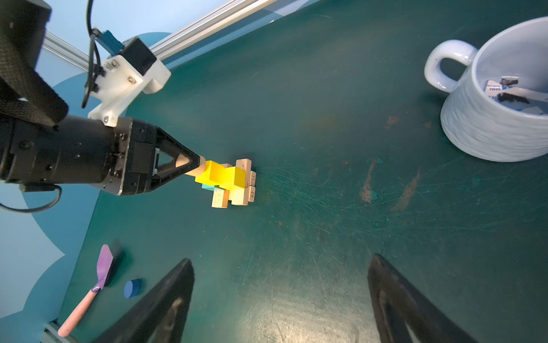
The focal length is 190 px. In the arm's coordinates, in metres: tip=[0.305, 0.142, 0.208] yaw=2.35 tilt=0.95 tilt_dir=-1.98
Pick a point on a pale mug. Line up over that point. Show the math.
Pale mug: at (497, 124)
Going straight down, the gripper lands at: (342, 249)
Offset right in the image ≈ 0.158 m
Offset up in the image ≈ 0.099 m
Image right, in the arm's axes = (cos(yaw), sin(yaw)) = (cos(2.35), sin(2.35)) = (-0.703, 0.711)
Image up, in the arm's axes = (-sin(yaw), cos(yaw)) = (-0.711, -0.703)
Move = offset right × image right + offset up × image up = 0.158 × (-0.703, 0.711) + 0.099 × (-0.711, -0.703) = (-0.181, 0.043) m
Target = tip + move = (0.305, 0.142) + (-0.181, 0.043) = (0.124, 0.185) m
Length of the move = √((-0.181)² + 0.043²) = 0.186 m
Already lined up (within 0.02 m)? 0.186 ≥ 0.02, so no
